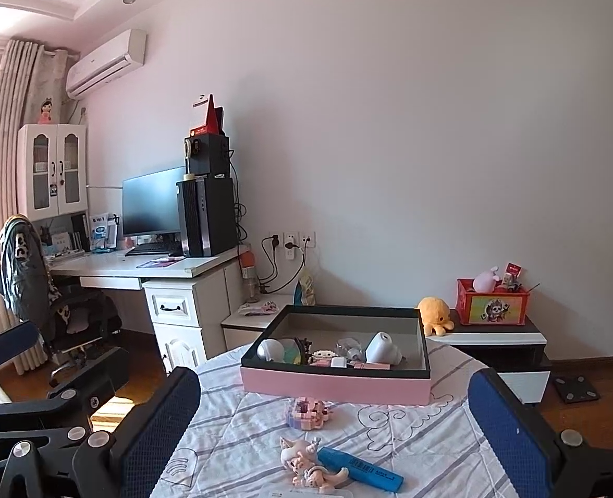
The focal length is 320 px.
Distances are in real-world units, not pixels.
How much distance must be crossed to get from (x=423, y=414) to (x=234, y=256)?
1339mm

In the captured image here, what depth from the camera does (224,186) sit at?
61.54 inches

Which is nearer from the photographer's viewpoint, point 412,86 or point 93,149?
point 412,86

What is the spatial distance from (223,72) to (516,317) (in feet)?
6.634

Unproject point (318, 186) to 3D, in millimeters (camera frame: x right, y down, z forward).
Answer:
(56, -313, 1602)

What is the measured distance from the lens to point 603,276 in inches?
47.91

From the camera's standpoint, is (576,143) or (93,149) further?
(93,149)

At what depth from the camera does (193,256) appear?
1.474m

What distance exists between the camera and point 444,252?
1.478 meters

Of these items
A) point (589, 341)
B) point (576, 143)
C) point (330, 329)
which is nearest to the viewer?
point (330, 329)

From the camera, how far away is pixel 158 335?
137.4cm

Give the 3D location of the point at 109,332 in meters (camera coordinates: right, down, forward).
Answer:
(-1.203, 0.469, 1.630)

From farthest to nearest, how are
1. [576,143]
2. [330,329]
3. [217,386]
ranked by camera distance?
[576,143]
[330,329]
[217,386]

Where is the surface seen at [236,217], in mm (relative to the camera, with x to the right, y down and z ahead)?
(-386, -178, 1743)

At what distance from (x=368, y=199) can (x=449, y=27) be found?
1.077m

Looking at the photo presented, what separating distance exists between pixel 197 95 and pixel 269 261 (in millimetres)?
1104

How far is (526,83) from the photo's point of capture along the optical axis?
1.215 metres

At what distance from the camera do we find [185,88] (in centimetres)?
173.0

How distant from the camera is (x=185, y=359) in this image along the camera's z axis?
4.456ft

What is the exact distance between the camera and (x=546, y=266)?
132.9 centimetres

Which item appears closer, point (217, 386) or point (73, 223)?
point (217, 386)

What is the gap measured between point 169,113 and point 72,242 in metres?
1.297

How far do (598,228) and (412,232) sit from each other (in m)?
1.100
